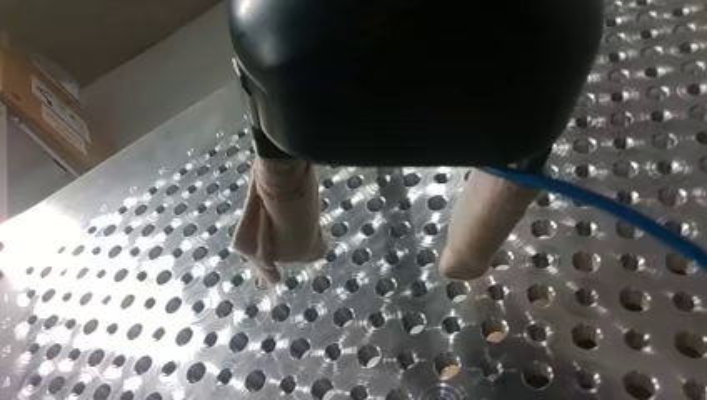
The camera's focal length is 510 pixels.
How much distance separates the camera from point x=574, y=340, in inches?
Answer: 6.4 in
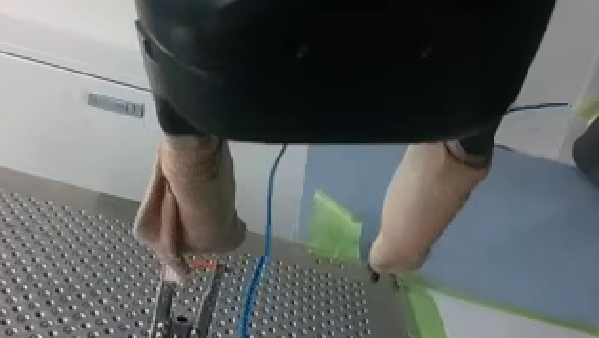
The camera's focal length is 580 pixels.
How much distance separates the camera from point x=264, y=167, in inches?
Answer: 45.0 in
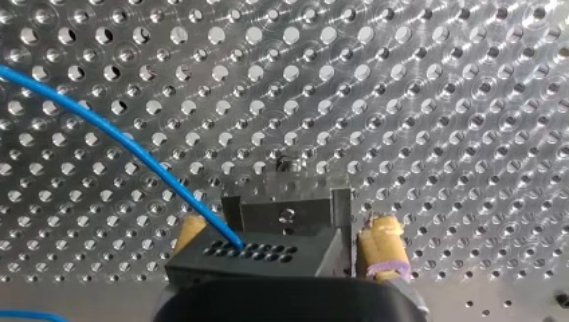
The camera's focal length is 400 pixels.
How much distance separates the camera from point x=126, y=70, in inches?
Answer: 9.3 in
